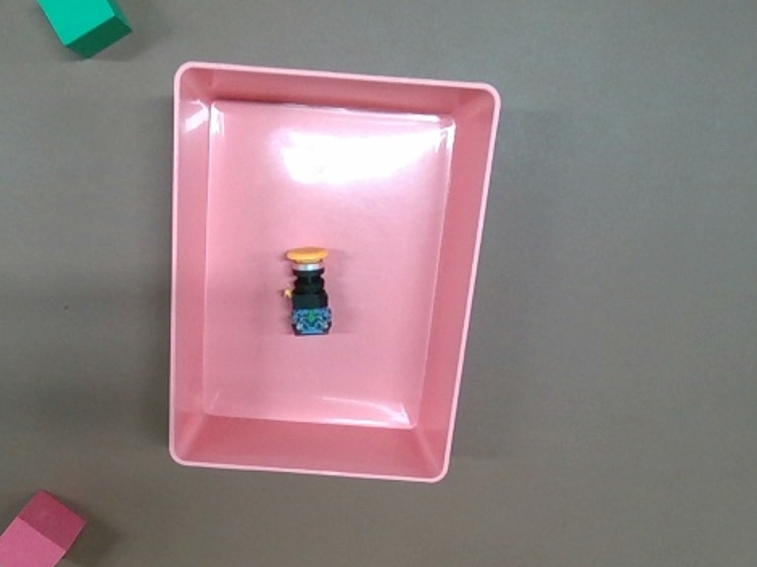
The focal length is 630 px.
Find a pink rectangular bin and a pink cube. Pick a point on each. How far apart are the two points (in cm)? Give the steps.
Pink rectangular bin: at (364, 169), depth: about 56.7 cm
Pink cube: at (42, 532), depth: about 61.9 cm
Difference across the image: about 46.7 cm
Depth difference = 61.9 - 56.7 = 5.2 cm
Straight-line distance = sqrt(difference across the image^2 + depth difference^2) = sqrt(46.7^2 + 5.2^2) = 47.0 cm
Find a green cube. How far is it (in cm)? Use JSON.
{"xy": [86, 16], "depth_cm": 49.2}
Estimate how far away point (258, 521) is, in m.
0.668
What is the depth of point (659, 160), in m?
0.559
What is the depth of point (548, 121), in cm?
55.2
